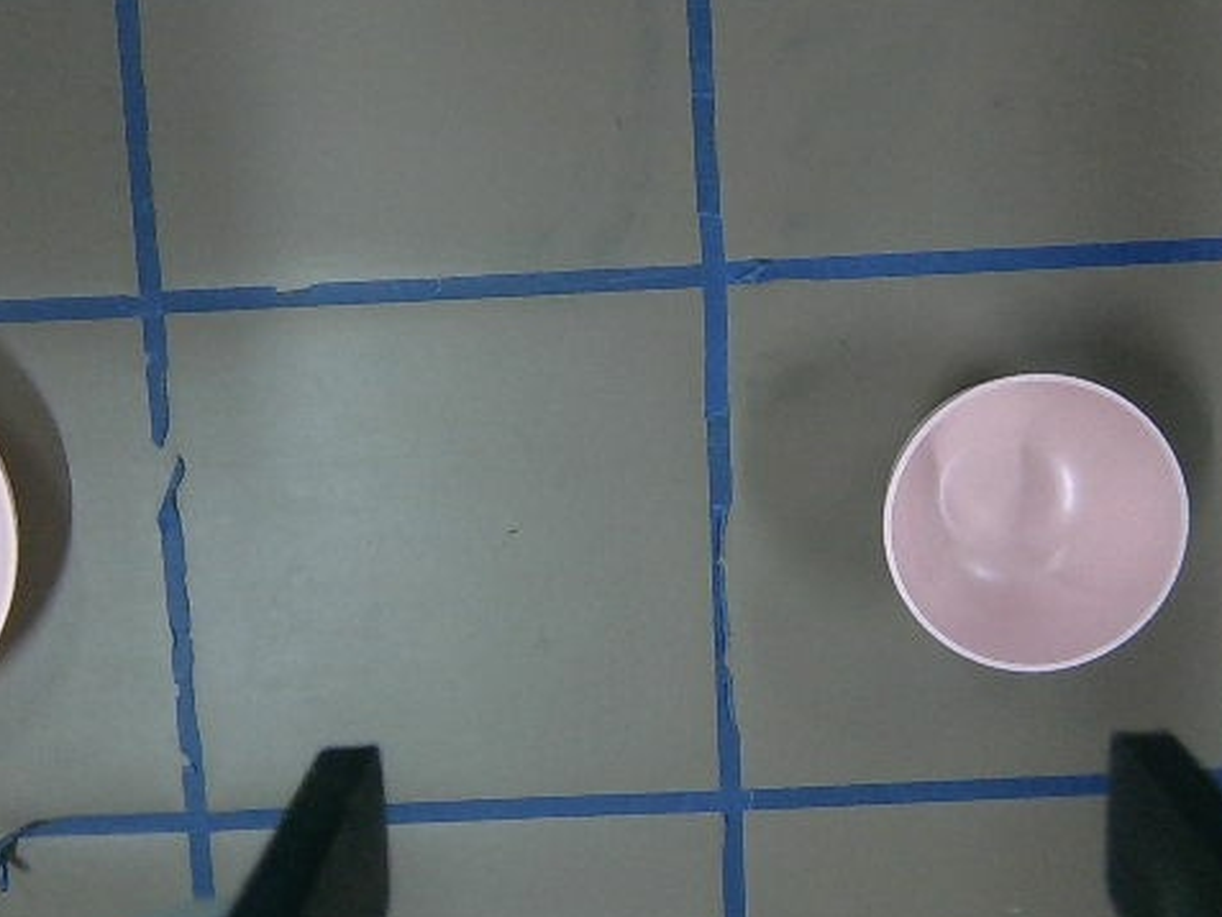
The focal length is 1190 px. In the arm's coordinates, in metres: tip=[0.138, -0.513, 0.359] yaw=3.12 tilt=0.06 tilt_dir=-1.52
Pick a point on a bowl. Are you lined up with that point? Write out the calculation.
Bowl: pixel (1036, 503)
Going straight down, the gripper lands at: (690, 434)
Error right in the picture ≈ 0.152 m
Error up in the picture ≈ -0.035 m
Picture right, in the arm's axes = (cos(yaw), sin(yaw)) = (cos(3.12), sin(3.12)) = (-1.000, 0.022)
Picture up, in the arm's axes = (-sin(yaw), cos(yaw)) = (-0.022, -1.000)
Move = error right × picture right + error up × picture up = 0.152 × (-1.000, 0.022) + (-0.035) × (-0.022, -1.000) = (-0.151, 0.038) m
Goal = tip + move = (0.138, -0.513) + (-0.151, 0.038) = (-0.013, -0.475) m
Distance to move = √((-0.151)² + 0.038²) = 0.156 m
Lined up (within 0.02 m)? 0.156 ≥ 0.02, so no
